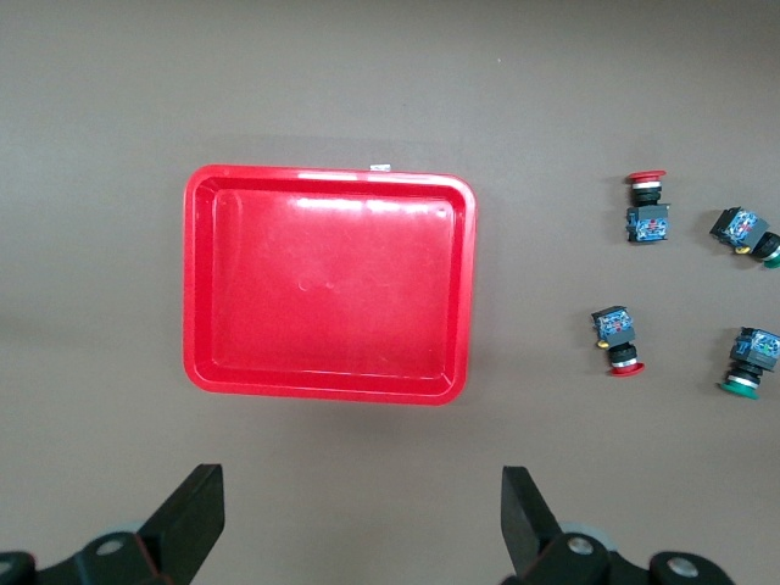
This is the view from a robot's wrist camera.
The real-world width of the red tray is close to thirty-three centimetres.
The distance from the camera to the red tray is fifty-seven centimetres.
